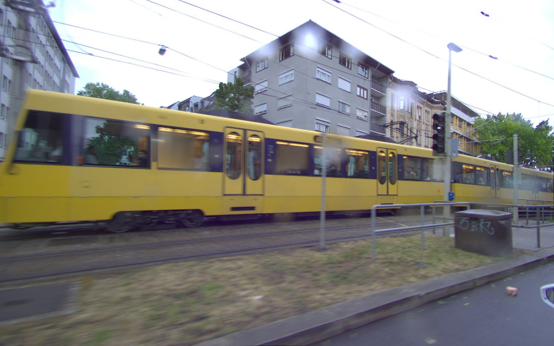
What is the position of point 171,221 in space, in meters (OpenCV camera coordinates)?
(-3.63, 1.50, 9.59)

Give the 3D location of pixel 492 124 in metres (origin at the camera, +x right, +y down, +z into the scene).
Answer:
(42.55, -9.66, 56.76)

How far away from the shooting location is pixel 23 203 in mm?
6424

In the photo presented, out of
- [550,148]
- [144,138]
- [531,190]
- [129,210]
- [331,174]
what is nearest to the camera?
[129,210]

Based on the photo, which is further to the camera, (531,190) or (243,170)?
(531,190)

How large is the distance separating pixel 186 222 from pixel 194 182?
1.43 meters

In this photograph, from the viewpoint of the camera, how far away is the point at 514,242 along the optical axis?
6.49 m

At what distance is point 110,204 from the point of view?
7.26 m

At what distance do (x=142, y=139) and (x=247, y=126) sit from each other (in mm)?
3770

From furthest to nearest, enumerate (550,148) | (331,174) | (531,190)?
(550,148) → (531,190) → (331,174)

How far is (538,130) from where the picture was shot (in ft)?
176

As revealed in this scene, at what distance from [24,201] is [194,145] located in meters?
5.38

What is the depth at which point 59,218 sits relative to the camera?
22.1 ft

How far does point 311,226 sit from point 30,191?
823 centimetres

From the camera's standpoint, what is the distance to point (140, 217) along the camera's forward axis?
789 centimetres

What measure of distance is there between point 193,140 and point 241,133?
2.62 metres

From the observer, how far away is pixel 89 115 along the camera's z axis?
277 inches

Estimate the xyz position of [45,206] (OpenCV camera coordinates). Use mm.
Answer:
(-5430, 696, 6608)

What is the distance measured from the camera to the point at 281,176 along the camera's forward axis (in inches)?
396

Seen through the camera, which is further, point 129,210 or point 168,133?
point 168,133

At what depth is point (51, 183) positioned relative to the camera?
6665 millimetres

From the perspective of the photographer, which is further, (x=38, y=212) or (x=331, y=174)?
(x=331, y=174)

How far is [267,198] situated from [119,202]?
14.5 ft
